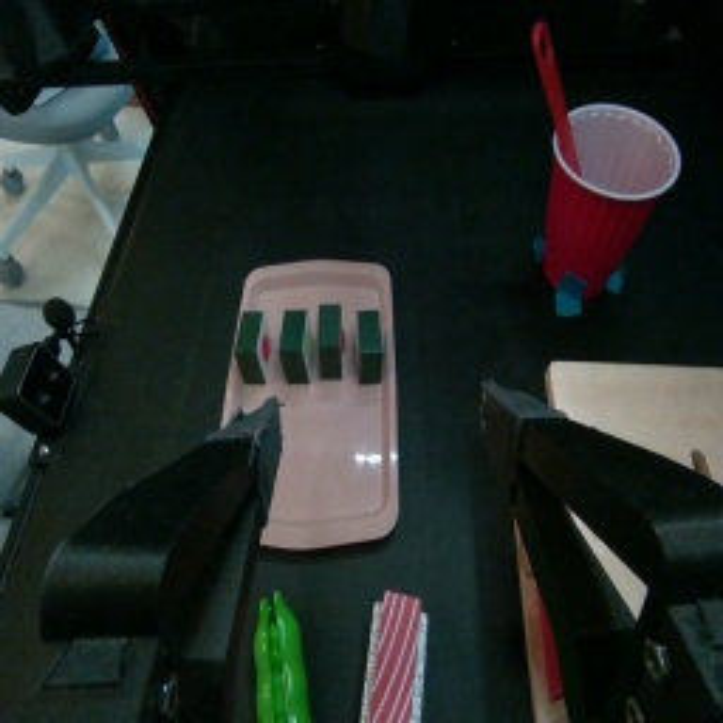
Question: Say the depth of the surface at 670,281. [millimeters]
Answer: ~456 millimeters.

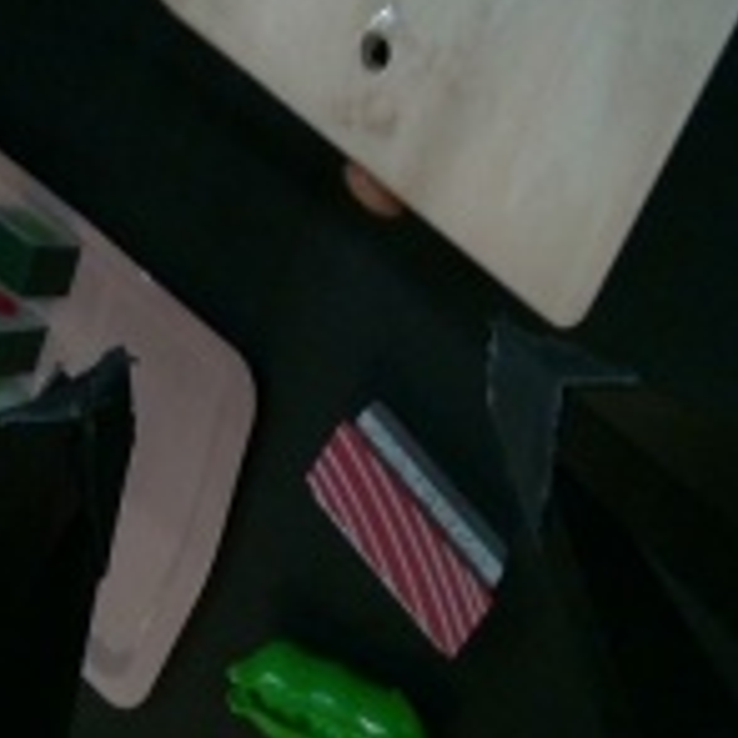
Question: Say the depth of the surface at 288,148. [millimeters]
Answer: ~336 millimeters.

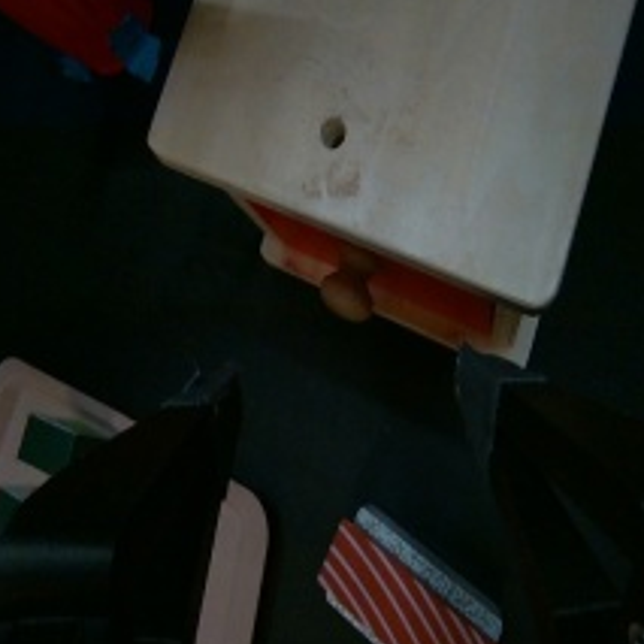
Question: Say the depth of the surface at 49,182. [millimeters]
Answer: ~356 millimeters.

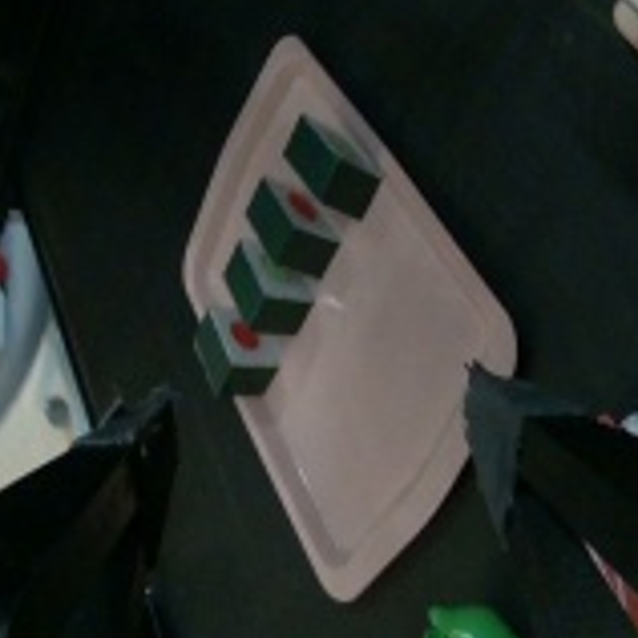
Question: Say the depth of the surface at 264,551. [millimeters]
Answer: ~385 millimeters.

